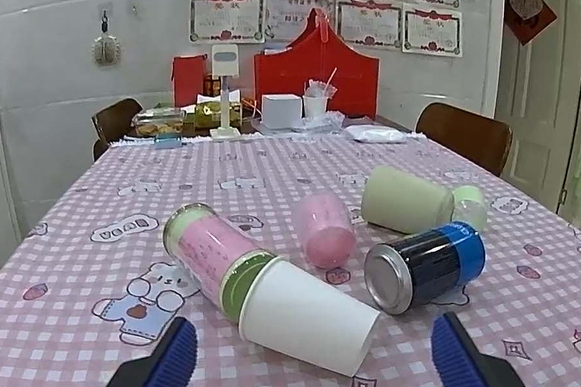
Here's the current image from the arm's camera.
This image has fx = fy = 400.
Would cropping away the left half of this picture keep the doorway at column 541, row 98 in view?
yes
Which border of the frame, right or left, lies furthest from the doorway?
left
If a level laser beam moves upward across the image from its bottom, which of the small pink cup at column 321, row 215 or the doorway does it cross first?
the small pink cup
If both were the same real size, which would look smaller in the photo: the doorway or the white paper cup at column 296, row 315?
the doorway
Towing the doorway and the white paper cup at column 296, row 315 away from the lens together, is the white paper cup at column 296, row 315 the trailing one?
yes
